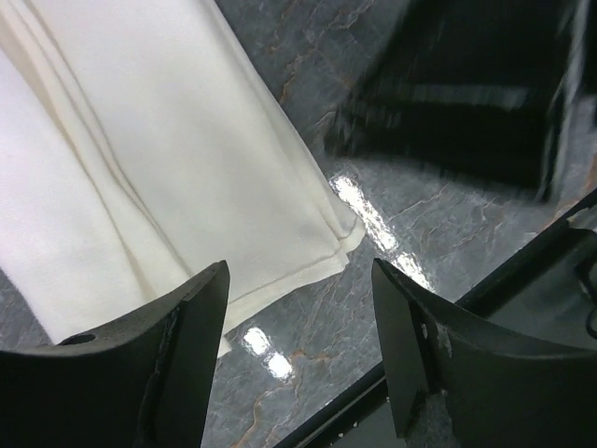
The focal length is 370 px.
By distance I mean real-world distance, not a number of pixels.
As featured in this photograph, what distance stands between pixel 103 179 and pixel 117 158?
14 millimetres

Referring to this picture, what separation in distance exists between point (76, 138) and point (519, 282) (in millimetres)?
281

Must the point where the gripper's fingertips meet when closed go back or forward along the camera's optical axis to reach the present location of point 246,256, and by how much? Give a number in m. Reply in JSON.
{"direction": "forward", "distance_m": 0.066}

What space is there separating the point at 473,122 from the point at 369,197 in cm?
12.1

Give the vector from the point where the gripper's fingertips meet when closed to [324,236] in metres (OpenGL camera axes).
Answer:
(0.014, 0.012, -0.070)

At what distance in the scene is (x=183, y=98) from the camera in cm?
19.9

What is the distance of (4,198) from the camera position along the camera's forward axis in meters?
0.195

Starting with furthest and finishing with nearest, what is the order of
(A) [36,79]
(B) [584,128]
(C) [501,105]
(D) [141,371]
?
(B) [584,128]
(A) [36,79]
(C) [501,105]
(D) [141,371]

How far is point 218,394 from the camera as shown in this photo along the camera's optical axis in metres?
0.224

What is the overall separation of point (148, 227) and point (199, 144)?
0.180ft

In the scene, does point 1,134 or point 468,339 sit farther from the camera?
point 1,134

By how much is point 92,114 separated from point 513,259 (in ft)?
0.875

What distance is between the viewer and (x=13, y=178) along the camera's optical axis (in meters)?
0.194

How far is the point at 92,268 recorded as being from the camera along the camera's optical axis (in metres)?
0.204

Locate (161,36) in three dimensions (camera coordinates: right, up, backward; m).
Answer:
(-0.076, 0.101, -0.194)

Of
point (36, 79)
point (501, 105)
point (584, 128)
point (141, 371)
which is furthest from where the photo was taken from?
point (584, 128)

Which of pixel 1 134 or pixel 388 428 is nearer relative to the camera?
pixel 1 134

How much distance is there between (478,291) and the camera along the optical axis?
236 millimetres

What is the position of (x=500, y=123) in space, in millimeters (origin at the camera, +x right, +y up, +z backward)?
(51, 26, -94)

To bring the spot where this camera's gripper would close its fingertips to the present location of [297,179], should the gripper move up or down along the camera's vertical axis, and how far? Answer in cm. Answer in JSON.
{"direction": "up", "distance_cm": 4.5}

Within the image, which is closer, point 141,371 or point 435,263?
point 141,371

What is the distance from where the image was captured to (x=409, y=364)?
0.100m

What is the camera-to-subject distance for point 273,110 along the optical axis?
206 millimetres

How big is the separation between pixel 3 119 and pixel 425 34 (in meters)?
0.211

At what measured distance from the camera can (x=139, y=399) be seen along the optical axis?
7.1 cm

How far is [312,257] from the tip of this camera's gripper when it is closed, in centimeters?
7.1

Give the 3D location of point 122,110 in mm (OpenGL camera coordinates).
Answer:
(-98, 62, -196)
